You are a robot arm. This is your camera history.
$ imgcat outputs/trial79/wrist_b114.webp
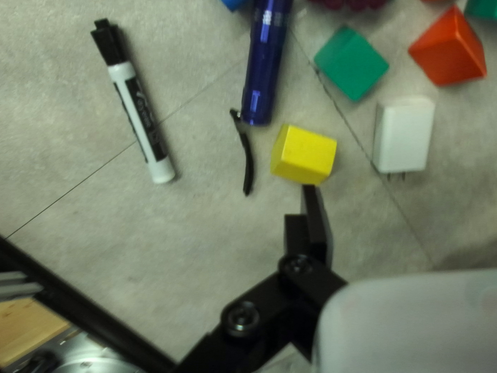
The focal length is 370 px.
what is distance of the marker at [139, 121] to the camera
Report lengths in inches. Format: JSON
{"estimate_in": 10.8}
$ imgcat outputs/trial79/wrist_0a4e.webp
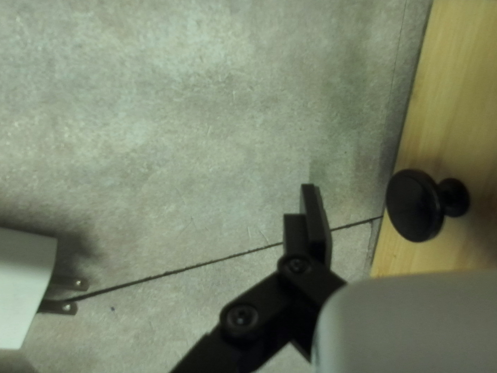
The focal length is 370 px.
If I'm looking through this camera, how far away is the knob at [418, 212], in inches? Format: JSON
{"estimate_in": 6.4}
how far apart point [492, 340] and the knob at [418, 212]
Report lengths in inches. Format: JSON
{"estimate_in": 4.1}
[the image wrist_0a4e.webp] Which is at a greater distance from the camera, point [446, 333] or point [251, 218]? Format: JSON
{"estimate": "point [251, 218]"}
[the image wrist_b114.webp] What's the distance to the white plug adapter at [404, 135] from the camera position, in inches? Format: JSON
{"estimate_in": 10.9}
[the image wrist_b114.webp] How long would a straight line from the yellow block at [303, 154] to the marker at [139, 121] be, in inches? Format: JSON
{"estimate_in": 4.8}
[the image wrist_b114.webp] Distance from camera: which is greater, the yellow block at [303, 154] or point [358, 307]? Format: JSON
{"estimate": "yellow block at [303, 154]"}
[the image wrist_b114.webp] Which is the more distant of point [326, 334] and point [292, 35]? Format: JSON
{"estimate": "point [292, 35]"}
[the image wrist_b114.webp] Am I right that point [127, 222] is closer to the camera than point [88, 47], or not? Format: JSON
{"estimate": false}
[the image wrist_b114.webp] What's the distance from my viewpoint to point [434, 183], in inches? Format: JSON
{"estimate_in": 12.8}
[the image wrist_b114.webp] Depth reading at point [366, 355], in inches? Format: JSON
{"estimate_in": 2.6}
